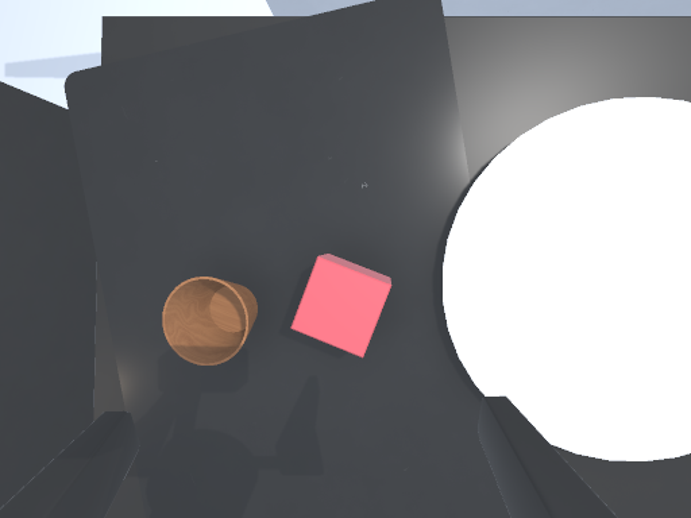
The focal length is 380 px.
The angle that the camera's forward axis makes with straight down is 6 degrees.
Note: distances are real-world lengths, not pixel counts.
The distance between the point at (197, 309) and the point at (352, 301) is 135 mm.
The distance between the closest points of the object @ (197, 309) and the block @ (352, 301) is 30 mm.
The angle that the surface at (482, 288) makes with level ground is 7 degrees.
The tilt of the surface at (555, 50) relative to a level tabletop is 0 degrees.
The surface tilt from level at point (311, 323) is 0 degrees.
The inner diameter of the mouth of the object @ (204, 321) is 61 mm.
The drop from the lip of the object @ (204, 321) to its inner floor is 50 mm.
